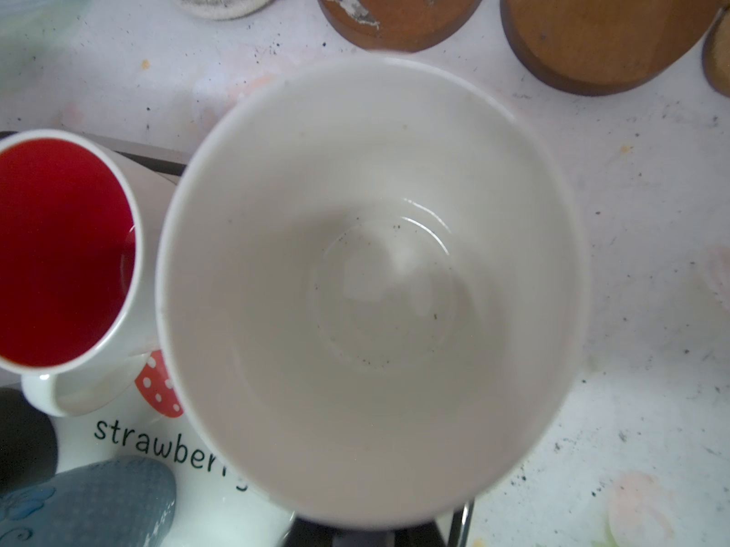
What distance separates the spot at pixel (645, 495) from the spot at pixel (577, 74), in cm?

Approx. 21.8 centimetres

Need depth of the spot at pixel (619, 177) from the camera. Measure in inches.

Approx. 6.9 inches

